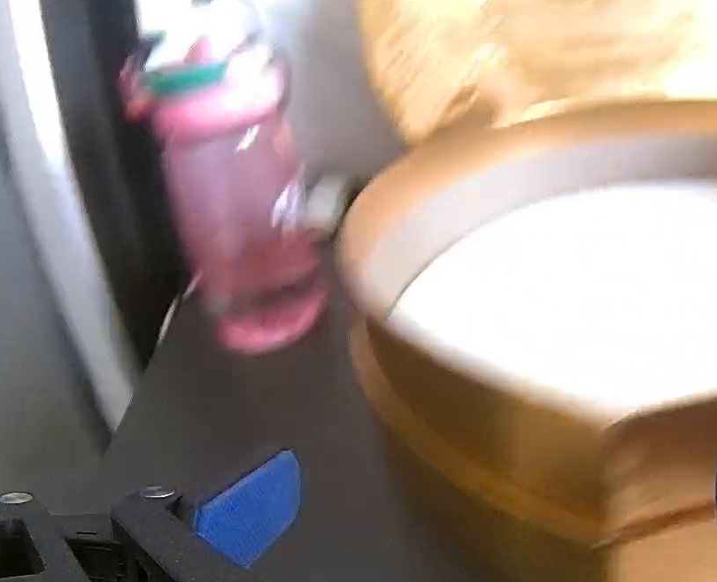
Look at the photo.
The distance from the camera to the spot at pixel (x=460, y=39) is 457 mm.
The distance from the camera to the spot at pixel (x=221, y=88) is 321 mm.
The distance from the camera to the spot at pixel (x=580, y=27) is 448 mm.
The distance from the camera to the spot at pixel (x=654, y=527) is 161 mm.
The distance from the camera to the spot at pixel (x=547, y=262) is 367 mm.
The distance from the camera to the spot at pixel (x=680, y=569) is 168 mm.
